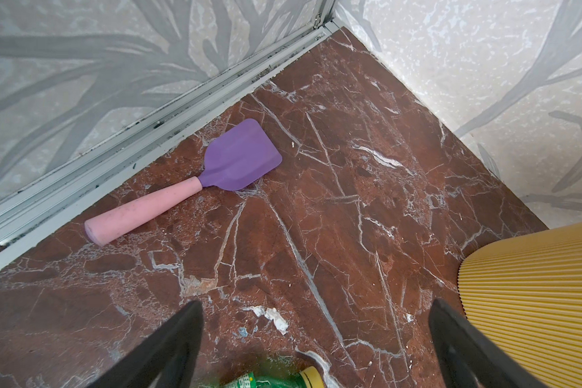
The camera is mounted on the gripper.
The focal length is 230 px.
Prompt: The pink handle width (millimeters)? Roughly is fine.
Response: 23

